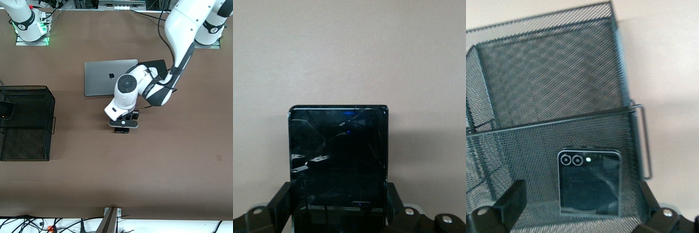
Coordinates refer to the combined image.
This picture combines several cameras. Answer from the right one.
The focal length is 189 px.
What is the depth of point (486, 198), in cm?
29.9
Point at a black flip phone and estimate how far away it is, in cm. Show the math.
Location: (590, 182)
Endpoints: (559, 182), (621, 182)
Span in pixels = 621 − 559 = 62 px
Physical span ≈ 7.3 cm
Distance = focal length × physical span ÷ span in pixels = 189 × 7.3 ÷ 62 = 22.3 cm
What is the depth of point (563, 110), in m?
0.347
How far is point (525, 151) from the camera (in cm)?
23.0
